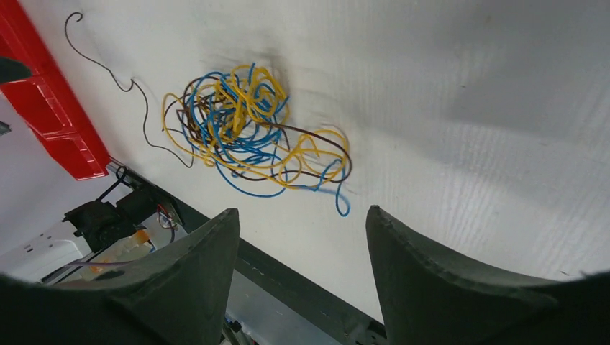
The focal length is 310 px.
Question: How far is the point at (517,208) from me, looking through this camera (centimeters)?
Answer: Around 16.8 cm.

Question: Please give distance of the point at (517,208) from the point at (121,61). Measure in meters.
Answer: Around 0.430 m.

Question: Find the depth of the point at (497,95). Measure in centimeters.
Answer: Around 14.3 cm.

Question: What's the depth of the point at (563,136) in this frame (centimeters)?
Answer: Around 13.6 cm.

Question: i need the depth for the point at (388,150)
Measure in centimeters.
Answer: Around 20.1 cm.

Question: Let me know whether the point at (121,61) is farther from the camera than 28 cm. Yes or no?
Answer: Yes.

